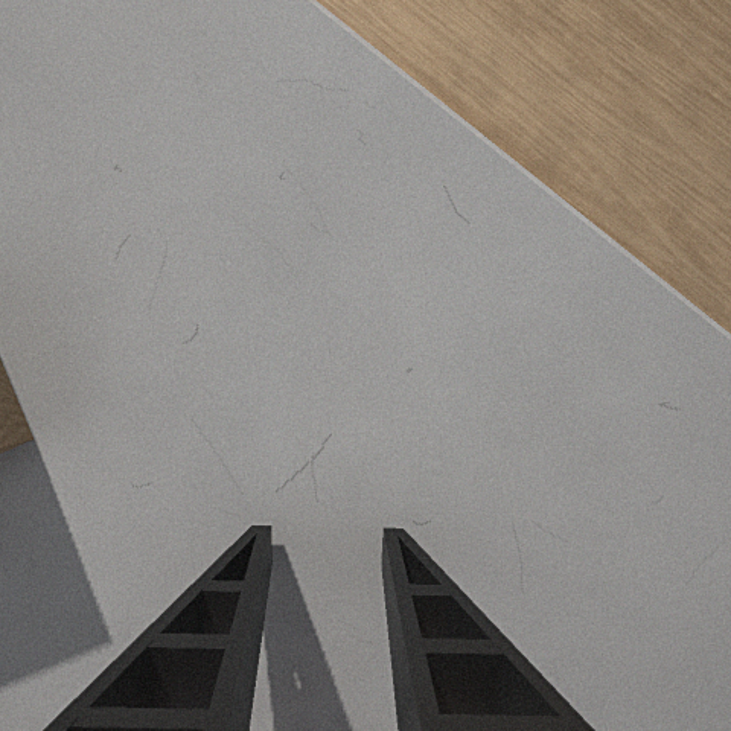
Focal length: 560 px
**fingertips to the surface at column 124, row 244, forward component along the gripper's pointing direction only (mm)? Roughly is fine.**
roughly 22 mm

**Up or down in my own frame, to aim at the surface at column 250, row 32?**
up

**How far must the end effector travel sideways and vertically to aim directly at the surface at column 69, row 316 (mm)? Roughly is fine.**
left 56 mm, up 45 mm

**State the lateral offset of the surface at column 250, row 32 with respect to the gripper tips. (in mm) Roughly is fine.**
left 17 mm

